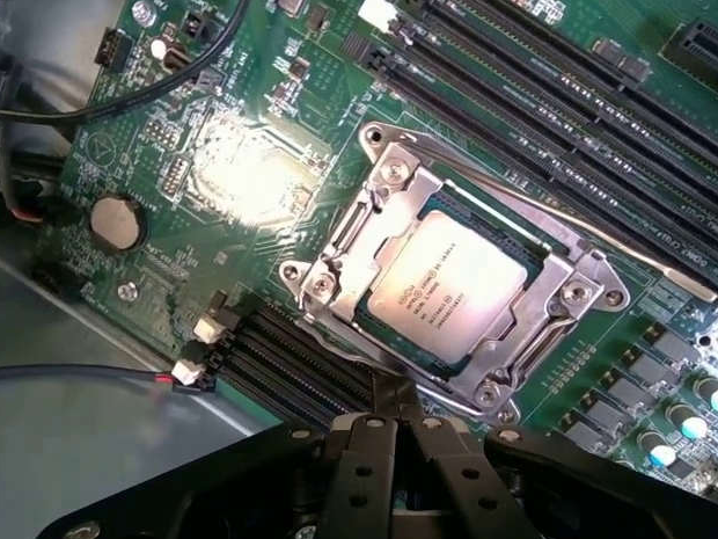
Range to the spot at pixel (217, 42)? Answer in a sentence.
The scene depth at the spot at pixel (217, 42) is 0.129 meters.
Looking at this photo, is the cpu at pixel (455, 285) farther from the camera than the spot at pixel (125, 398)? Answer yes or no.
no
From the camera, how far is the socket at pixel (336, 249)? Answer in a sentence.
From the look of it, the socket at pixel (336, 249) is 0.154 meters from the camera.
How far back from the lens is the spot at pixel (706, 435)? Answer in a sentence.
From the lens, the spot at pixel (706, 435) is about 0.152 meters away.
